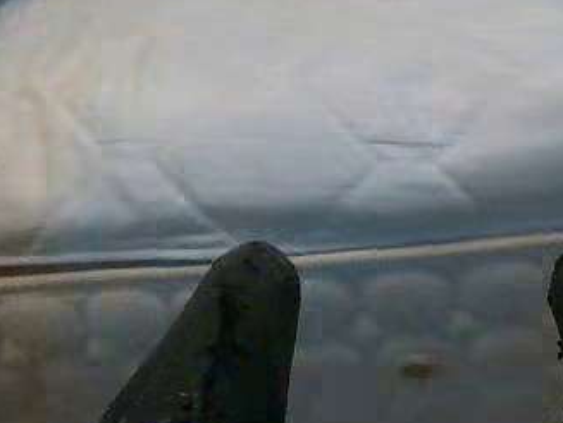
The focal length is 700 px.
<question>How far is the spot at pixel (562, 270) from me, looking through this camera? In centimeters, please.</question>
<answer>about 9.4 cm</answer>
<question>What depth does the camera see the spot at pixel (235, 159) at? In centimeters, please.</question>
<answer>about 46.6 cm</answer>
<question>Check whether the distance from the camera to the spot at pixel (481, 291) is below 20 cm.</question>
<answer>no</answer>
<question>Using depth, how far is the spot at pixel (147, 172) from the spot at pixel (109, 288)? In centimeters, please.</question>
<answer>about 9.0 cm</answer>
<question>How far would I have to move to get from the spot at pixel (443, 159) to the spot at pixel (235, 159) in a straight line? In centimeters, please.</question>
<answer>about 13.6 cm</answer>
